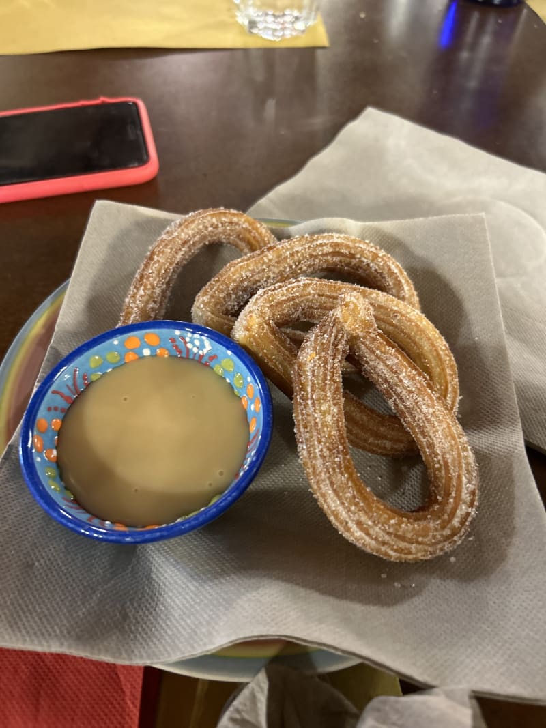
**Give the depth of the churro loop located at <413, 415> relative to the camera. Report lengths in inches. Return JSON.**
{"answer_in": 10.6}

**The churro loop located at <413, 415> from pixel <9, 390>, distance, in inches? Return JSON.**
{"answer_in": 6.4}

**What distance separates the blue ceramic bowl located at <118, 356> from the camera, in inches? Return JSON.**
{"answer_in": 11.3}

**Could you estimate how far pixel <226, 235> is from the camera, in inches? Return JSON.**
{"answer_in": 12.8}

